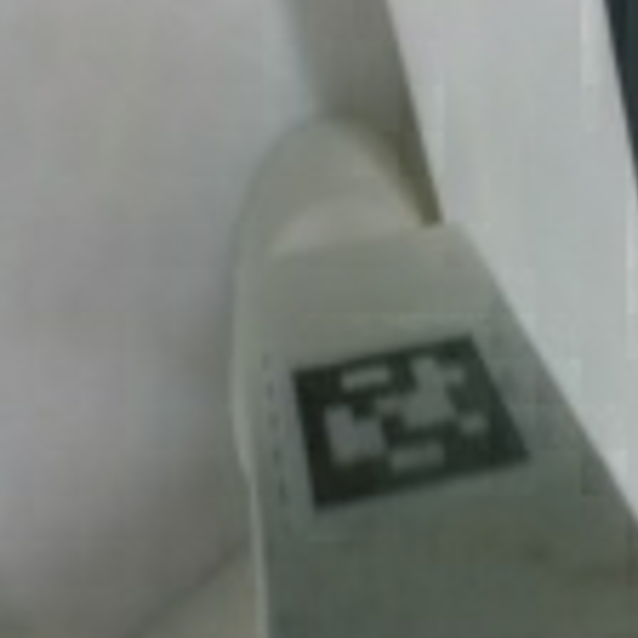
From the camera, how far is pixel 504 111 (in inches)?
4.86

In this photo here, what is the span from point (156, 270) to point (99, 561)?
0.033 metres

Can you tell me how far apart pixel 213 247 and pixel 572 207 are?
6.0cm

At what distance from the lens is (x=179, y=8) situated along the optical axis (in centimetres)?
14.5

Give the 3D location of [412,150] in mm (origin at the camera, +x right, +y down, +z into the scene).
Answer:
(16, -16, 149)

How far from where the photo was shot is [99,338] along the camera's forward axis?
156 mm

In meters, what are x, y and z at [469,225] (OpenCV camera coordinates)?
(0.021, -0.008, 0.127)

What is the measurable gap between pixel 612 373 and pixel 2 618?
108 mm

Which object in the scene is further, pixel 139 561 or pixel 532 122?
pixel 139 561

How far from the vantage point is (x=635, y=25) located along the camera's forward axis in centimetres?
15.0

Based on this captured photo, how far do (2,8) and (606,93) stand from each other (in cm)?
9.1

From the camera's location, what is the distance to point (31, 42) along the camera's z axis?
0.146 m

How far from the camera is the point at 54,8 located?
145mm

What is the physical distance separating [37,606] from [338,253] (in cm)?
8.7

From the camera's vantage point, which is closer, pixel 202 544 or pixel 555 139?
pixel 555 139

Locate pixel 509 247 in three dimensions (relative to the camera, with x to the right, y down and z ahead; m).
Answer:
(0.027, -0.006, 0.128)

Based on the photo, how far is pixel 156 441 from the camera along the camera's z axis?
160 millimetres

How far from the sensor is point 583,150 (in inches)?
4.92

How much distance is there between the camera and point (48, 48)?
146mm

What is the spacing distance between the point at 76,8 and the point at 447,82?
59 millimetres

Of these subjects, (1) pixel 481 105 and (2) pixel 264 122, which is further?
(2) pixel 264 122
